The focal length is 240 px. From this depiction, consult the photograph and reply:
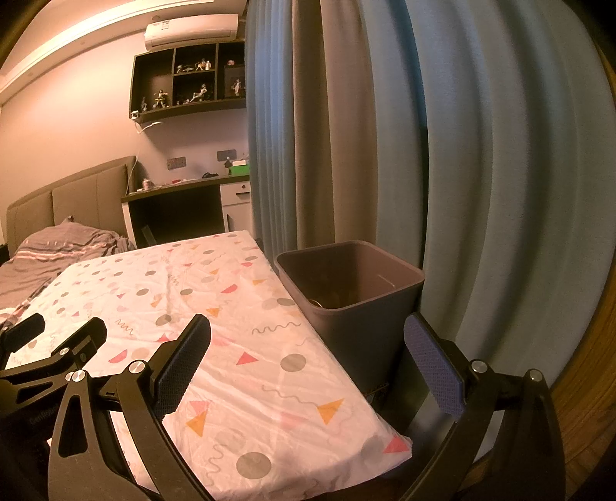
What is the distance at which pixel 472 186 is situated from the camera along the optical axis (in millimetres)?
257

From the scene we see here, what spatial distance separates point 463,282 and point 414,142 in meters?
0.248

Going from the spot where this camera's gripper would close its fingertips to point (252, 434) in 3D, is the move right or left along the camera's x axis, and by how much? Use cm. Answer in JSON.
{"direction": "left", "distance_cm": 5.3}

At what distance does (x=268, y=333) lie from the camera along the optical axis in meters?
0.325

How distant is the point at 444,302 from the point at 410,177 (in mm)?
227

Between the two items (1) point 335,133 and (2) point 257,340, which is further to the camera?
(1) point 335,133

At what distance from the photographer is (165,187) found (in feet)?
4.635

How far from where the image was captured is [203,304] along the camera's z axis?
1.278 feet

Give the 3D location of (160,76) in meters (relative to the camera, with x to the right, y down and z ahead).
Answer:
(-1.222, -1.454, 1.287)

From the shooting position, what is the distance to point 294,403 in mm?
214

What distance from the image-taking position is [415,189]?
0.386m

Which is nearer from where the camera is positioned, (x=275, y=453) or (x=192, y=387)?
(x=275, y=453)

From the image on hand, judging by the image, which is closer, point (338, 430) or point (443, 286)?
point (338, 430)

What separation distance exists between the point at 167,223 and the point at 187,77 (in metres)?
1.187

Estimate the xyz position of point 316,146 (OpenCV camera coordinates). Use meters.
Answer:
(0.024, -0.273, 0.579)

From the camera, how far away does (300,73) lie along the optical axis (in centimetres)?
49.5

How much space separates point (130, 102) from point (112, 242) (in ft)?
3.517

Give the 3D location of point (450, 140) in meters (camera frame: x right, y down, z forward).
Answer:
(0.200, -0.154, 0.262)

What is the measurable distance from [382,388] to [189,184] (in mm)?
1504

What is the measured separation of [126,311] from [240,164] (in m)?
1.598

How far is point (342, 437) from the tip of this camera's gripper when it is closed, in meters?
0.148

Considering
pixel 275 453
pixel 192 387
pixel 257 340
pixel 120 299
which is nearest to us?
pixel 275 453

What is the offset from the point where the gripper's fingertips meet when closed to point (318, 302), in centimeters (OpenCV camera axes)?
(2.7, 8.6, 43.1)

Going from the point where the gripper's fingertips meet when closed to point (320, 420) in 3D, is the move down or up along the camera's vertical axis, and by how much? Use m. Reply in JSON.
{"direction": "down", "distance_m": 0.130}

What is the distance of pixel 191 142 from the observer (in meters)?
1.718

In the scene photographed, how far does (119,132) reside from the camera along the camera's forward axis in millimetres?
1372

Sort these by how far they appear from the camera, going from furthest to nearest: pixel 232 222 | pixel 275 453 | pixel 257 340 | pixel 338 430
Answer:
pixel 232 222
pixel 257 340
pixel 338 430
pixel 275 453
